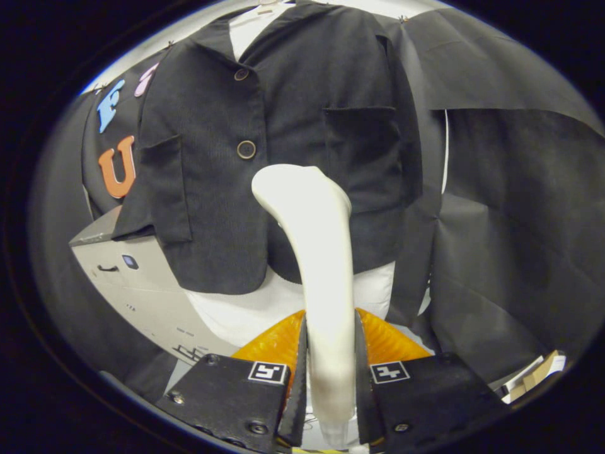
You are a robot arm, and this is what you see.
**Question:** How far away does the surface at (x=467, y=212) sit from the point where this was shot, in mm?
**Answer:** 618

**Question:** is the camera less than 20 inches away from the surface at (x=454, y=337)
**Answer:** no

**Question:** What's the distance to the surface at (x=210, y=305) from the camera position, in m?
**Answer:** 0.27

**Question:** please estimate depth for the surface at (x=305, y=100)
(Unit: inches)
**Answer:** 8

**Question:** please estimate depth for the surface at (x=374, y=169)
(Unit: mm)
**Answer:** 229

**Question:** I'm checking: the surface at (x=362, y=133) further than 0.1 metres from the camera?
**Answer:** yes

